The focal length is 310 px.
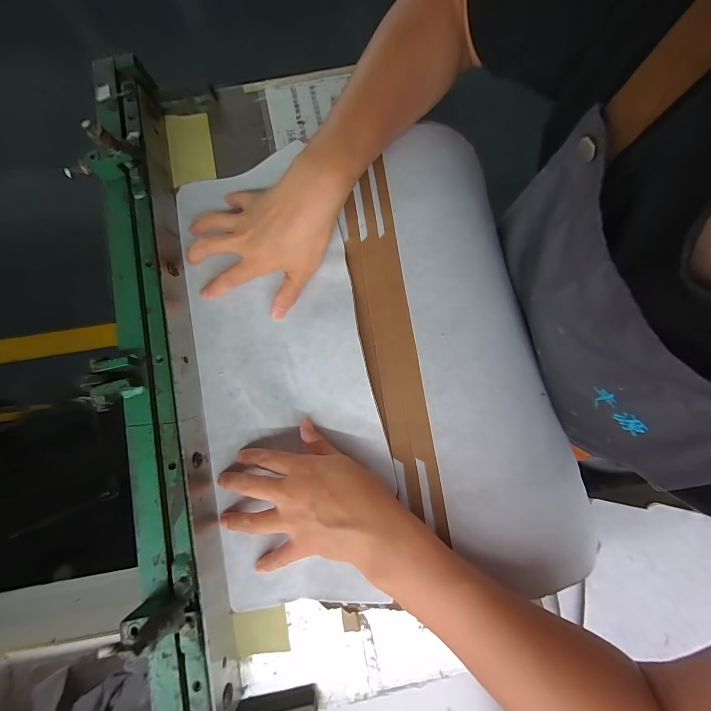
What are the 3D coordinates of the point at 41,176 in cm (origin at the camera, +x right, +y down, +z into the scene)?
(-112.6, -64.1, 112.7)

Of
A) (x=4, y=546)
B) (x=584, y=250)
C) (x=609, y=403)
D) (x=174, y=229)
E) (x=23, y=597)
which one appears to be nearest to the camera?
(x=584, y=250)

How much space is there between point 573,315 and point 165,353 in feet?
1.069

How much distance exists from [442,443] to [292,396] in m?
0.145

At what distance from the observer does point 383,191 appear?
29.5 centimetres

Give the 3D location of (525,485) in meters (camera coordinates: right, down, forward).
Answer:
(0.140, 0.107, 0.260)

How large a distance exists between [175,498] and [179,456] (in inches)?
1.32

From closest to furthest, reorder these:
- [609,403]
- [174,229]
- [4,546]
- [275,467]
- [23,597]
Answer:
1. [609,403]
2. [275,467]
3. [174,229]
4. [23,597]
5. [4,546]

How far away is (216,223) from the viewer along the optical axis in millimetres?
302

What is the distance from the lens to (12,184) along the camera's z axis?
3.761 ft

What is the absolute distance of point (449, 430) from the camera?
26.4cm

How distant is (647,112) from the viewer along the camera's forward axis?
0.175m

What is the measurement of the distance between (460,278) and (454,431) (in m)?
0.139

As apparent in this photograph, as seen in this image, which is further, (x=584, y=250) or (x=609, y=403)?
(x=609, y=403)

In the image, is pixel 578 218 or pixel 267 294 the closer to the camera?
pixel 578 218

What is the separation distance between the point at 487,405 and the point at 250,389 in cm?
22.1

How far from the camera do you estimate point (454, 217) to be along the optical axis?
0.300 metres

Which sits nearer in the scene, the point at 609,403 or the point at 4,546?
the point at 609,403

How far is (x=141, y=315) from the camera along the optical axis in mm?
288

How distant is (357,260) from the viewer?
0.973 feet

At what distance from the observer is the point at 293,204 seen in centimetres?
26.2

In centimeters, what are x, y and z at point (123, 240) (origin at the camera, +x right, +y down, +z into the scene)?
(-22.2, -11.0, 30.1)

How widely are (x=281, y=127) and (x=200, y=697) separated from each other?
1.753 feet
